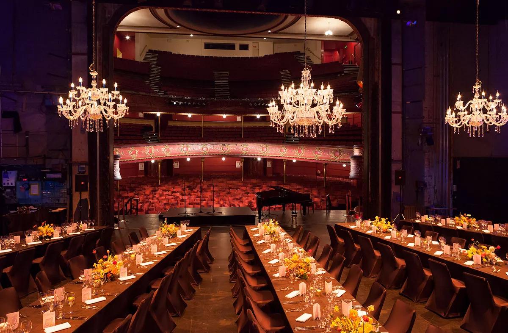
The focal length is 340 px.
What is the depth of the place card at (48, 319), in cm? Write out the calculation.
Opposite edges: (48, 310), (48, 327)
Actual size ≈ 14.7 cm
Apparent size = 327 − 310 = 17 px
Distance from the camera = focal length × actual size / apparent size = 340 × 14.7 / 17 = 294.0 cm
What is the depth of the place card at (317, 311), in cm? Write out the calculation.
Opposite edges: (316, 302), (316, 319)
Actual size ≈ 15.6 cm
Apparent size = 319 − 302 = 17 px
Distance from the camera = focal length × actual size / apparent size = 340 × 15.6 / 17 = 312.0 cm
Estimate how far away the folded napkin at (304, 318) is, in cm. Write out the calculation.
Opposite edges: (298, 321), (309, 313)
Actual size ≈ 13.6 cm
Apparent size = √((309 − 298)² + (321 − 313)²) = 14 px
Distance from the camera = focal length × actual size / apparent size = 340 × 13.6 / 14 = 330.3 cm
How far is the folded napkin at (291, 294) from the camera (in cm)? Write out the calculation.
Opposite edges: (285, 297), (299, 290)
Actual size ≈ 16.8 cm
Apparent size = √((299 − 285)² + (297 − 290)²) = 16 px
Distance from the camera = focal length × actual size / apparent size = 340 × 16.8 / 16 = 357.0 cm
